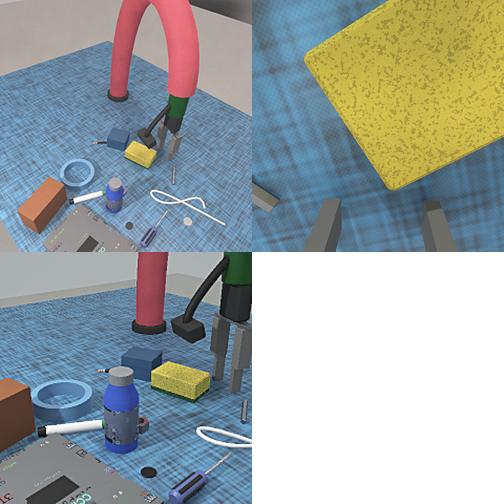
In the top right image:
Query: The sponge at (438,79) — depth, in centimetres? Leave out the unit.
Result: 7.1
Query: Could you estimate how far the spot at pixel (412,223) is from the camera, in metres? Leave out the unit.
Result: 0.131
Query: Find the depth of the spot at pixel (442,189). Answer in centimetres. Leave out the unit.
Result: 12.4
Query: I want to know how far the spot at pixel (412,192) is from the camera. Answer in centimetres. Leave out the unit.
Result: 12.5
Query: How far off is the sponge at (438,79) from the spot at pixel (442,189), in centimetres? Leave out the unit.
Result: 7.3
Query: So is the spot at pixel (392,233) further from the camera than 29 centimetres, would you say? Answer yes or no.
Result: No
